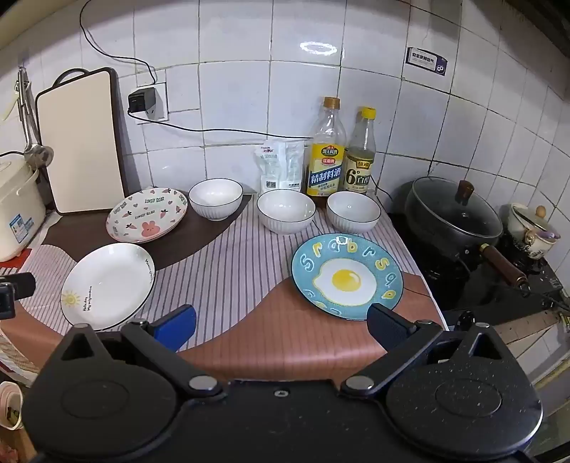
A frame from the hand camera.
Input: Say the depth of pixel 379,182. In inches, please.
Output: Around 27.1 in.
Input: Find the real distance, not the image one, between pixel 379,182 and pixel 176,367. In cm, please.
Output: Around 72.7 cm.
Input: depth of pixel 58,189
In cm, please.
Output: Around 54.1 cm.
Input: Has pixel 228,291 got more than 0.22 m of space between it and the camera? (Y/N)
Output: Y.
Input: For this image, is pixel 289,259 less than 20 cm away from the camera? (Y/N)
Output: N.
